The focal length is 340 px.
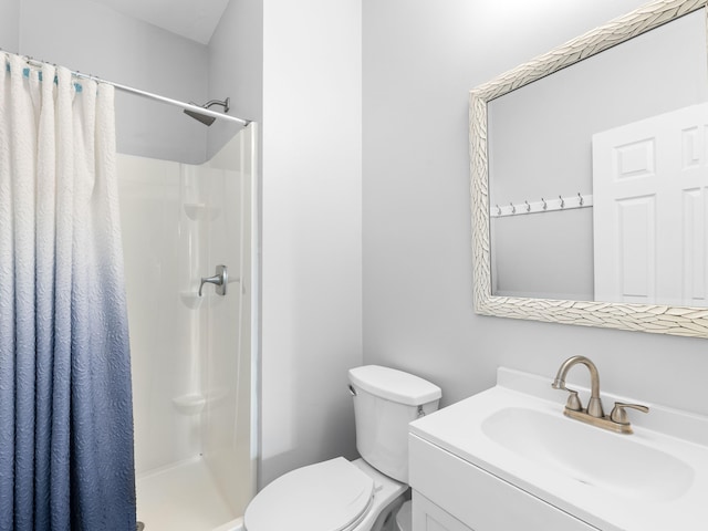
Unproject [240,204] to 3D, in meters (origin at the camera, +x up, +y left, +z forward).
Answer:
(0.27, 0.50, 1.48)

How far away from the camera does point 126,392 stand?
1146mm

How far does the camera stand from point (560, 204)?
3.19 ft

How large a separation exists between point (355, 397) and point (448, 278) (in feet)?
1.96

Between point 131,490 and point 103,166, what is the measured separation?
1.09 m

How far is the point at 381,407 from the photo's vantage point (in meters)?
1.23

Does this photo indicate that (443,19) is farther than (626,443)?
Yes

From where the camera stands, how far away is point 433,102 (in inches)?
51.6

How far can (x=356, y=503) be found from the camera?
3.51 ft

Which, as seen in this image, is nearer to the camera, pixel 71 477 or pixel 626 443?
pixel 626 443

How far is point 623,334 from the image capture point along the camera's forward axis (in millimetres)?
842

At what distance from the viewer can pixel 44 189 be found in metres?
1.00

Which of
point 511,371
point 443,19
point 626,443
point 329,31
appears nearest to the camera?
point 626,443

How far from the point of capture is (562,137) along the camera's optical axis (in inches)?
38.1

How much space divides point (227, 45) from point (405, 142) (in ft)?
3.85

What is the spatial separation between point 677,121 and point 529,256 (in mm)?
447

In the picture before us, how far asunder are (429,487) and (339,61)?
5.59 feet

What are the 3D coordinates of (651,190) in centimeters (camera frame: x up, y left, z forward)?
(18, -71, 81)

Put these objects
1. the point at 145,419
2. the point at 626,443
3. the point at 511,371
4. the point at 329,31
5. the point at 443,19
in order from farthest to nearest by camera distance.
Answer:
1. the point at 145,419
2. the point at 329,31
3. the point at 443,19
4. the point at 511,371
5. the point at 626,443

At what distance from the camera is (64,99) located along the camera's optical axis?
1.05 meters

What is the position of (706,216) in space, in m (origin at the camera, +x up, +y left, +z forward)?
(0.11, -0.76, 0.73)

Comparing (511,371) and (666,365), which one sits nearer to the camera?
(666,365)

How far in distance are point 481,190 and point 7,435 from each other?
1.56 metres
